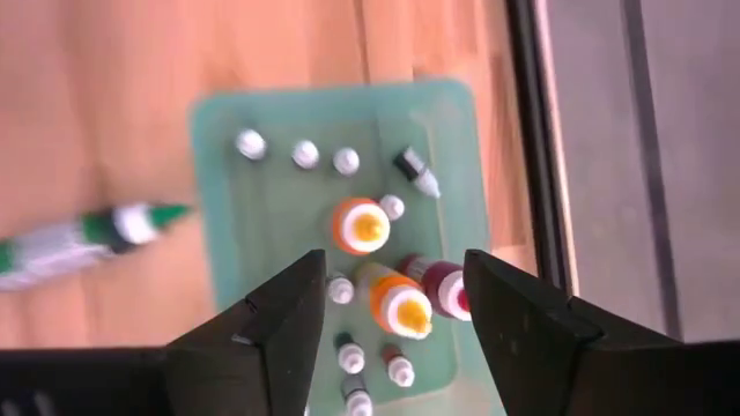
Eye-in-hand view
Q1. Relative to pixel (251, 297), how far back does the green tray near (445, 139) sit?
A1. 0.245 meters

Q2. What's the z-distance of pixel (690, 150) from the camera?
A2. 1.482 meters

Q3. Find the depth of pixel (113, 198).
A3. 0.265 meters

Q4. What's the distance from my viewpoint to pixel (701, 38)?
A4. 1.504 meters

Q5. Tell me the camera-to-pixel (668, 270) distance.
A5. 1.447 meters

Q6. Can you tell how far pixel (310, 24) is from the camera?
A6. 0.297 meters

